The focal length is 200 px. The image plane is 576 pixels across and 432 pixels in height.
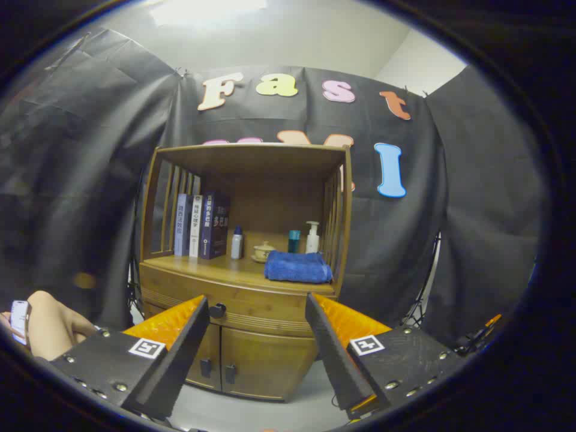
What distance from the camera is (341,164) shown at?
0.528 metres

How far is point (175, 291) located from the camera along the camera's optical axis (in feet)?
1.356

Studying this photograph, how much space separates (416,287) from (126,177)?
156.2cm

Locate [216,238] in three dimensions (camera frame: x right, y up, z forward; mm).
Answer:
(-258, -94, 679)

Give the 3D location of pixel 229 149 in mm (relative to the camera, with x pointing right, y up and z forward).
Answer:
(-153, 211, 489)

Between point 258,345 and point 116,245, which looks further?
point 116,245

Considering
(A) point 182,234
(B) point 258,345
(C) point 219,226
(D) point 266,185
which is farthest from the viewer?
(D) point 266,185

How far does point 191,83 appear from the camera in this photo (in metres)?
0.884

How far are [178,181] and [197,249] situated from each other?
0.954 ft

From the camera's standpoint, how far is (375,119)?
33.62 inches

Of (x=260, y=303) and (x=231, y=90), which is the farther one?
(x=231, y=90)

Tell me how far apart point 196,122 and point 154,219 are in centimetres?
64.1

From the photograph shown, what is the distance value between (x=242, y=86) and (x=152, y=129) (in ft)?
1.887

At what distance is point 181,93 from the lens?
0.883m

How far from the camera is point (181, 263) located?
0.523 m

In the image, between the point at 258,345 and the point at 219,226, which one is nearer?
the point at 258,345

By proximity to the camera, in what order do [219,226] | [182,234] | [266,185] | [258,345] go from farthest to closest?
[266,185]
[219,226]
[182,234]
[258,345]

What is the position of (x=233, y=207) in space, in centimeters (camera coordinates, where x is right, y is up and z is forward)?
(-22.8, 4.3, 79.8)

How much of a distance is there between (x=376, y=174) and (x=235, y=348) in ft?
3.070

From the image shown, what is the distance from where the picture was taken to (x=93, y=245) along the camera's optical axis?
19.66 inches

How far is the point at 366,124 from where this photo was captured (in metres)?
0.851

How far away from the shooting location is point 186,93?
88.1 centimetres

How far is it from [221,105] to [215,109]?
4.3 cm
